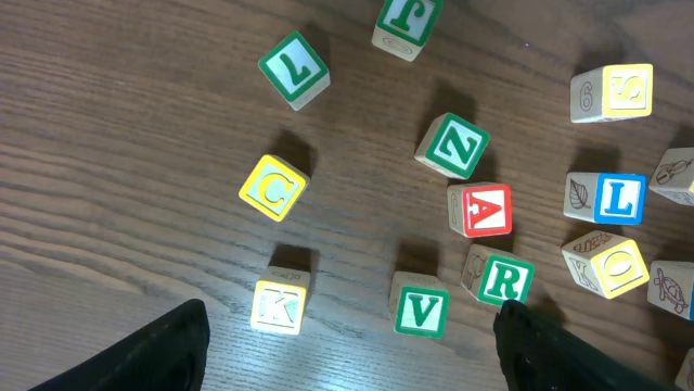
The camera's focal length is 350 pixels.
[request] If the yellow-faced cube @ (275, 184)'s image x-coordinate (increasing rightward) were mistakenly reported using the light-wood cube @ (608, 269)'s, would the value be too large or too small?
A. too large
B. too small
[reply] A
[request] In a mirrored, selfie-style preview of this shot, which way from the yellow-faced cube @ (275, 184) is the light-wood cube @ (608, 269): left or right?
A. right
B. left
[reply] B
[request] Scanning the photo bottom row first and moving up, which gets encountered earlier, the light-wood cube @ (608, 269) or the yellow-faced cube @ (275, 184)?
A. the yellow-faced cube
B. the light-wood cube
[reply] B
